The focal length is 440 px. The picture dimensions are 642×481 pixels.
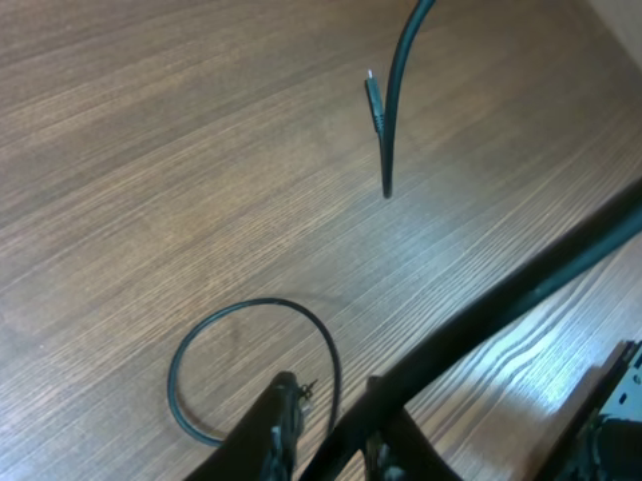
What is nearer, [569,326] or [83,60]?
[83,60]

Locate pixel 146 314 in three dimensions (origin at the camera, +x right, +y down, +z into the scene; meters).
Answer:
(-0.153, 0.065, 0.385)

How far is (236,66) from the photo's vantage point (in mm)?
479

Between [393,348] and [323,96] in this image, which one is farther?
[323,96]

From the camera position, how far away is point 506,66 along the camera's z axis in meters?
0.607

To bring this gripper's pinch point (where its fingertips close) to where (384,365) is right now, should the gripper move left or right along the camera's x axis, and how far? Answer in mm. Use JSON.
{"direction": "right", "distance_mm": 62}

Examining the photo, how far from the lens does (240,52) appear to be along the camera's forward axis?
486 mm

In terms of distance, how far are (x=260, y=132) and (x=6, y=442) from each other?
34.6cm

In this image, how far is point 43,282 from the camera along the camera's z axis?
36.9cm

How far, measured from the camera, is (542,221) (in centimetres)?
54.9

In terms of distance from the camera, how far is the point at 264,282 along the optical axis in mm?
423

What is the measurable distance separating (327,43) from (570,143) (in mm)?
371

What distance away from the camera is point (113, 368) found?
366mm

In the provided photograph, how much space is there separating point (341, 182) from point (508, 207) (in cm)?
22.4

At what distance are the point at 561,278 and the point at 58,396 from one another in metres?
0.394

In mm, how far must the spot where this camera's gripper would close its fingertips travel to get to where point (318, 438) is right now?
336

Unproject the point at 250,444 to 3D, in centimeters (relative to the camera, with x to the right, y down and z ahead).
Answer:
(-1.0, 2.9, 6.3)

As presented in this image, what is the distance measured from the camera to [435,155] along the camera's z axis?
526 millimetres

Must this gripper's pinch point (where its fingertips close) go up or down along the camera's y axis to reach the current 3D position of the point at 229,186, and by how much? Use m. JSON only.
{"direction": "up", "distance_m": 0.088}

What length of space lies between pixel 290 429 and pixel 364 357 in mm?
361

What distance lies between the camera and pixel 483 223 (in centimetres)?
51.9

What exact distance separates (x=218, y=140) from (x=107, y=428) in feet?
0.919

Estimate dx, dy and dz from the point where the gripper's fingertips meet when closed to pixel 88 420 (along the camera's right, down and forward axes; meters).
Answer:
(-0.188, 0.111, 0.257)

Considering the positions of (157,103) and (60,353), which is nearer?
(60,353)

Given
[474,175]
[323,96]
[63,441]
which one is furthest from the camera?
[474,175]

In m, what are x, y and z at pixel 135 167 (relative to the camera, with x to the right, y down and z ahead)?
(-0.176, -0.069, 0.418)

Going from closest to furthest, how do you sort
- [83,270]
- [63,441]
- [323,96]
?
[63,441]
[83,270]
[323,96]
